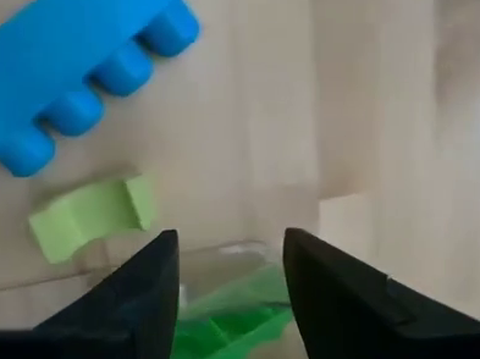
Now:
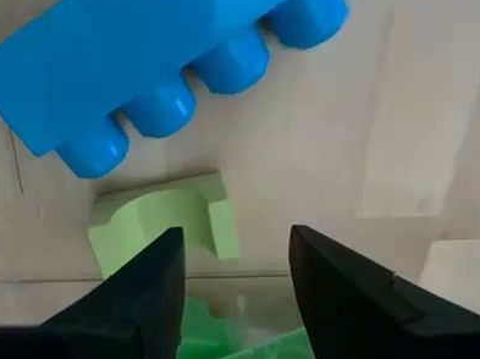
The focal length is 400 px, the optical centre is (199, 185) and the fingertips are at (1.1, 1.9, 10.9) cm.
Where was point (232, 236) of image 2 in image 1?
[154, 213]
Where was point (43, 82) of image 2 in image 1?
out of view
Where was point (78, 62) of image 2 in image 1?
[6, 77]
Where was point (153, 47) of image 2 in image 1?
[61, 61]
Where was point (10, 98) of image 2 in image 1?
out of view
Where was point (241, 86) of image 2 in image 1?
[133, 87]
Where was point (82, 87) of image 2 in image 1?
[11, 95]
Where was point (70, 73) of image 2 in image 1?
[0, 86]
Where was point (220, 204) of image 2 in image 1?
[139, 188]
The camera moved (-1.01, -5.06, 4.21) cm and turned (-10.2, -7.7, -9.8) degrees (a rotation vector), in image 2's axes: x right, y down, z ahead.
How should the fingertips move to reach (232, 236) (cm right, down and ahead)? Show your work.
In image 1: (154, 213)
Lens distortion: small
Without the rotation = (154, 213) rotated by (10.2, 7.7, 9.8) degrees = (210, 138)
Shift in y = 138 - 236 = -98 px
Pixels from centre = 138 - 185 = -47 px
Depth = (focal length · move down - pixels from centre · move ahead) / shift = (400 · (-5.06) - (-47) · 4.21) / (-98) = (-2024 - (-197.87)) / (-98) = -1826.13 / (-98) = 18.6 cm
Right of the camera = (x - centre x) · depth / focal length = (232 - 199) · 18.6 / 400 = 1.5 cm
Down from the camera = (y - centre y) · depth / focal length = (236 - 185) · 18.6 / 400 = 2.4 cm
From the fingertips = (right, down, depth) - fingertips = (1.5, 2.4, 18.6) - (1.1, 1.9, 10.9) = (0.4, 0.5, 7.7) cm
Is that point where the fingertips would close? no
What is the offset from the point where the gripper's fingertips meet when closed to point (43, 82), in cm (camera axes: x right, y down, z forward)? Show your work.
In image 1: out of view, so can't triangulate
Depth ≈ 13.6 cm
Right of the camera = (x - centre x) · depth / focal length = (43 - 199) · 13.6 / 400 = -5.3 cm
Down from the camera = (y - centre y) · depth / focal length = (82 - 185) · 13.6 / 400 = -3.5 cm
From the fingertips = (right, down, depth) - fingertips = (-5.3, -3.5, 13.6) - (1.1, 1.9, 10.9) = (-6.4, -5.4, 2.7) cm
Is that point where the fingertips would close? no
